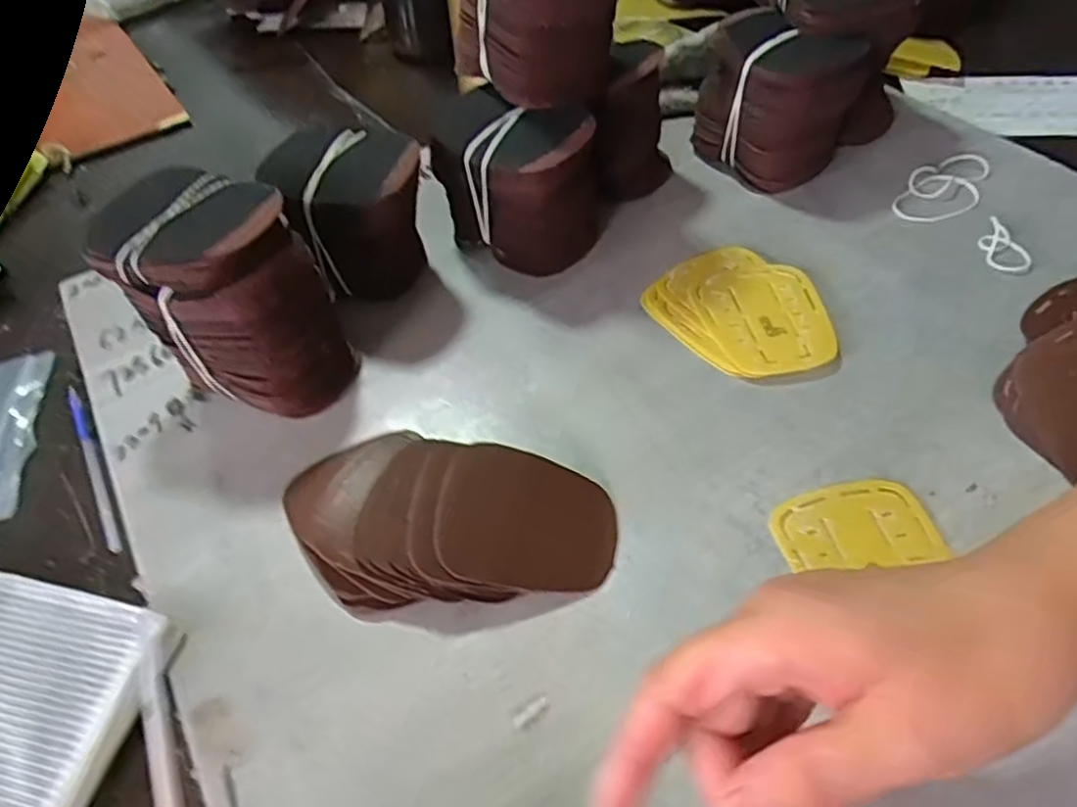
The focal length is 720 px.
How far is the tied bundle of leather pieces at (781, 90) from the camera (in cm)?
50.5
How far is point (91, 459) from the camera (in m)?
0.385
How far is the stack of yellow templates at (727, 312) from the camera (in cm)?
43.1
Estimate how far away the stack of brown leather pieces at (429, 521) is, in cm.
33.5
